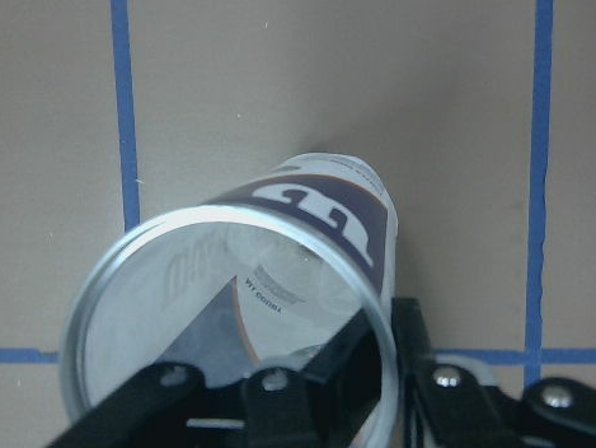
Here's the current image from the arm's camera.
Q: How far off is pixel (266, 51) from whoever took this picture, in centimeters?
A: 32.6
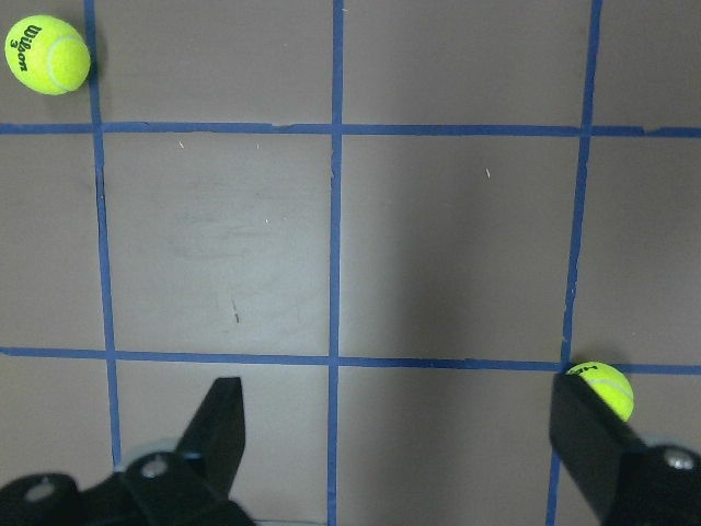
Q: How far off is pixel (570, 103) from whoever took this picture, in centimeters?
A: 48.3
